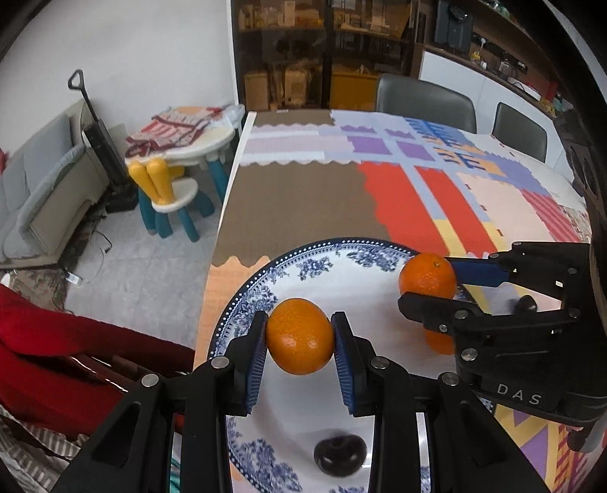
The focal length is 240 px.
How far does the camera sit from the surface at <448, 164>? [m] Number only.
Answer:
0.345
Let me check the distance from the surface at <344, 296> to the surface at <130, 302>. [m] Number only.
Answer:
1.159
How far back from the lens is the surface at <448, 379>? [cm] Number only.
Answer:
6.2
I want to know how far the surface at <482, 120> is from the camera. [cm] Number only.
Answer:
88.7
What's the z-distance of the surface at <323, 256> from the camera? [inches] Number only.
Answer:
7.6
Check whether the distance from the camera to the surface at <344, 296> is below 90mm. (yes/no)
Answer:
no
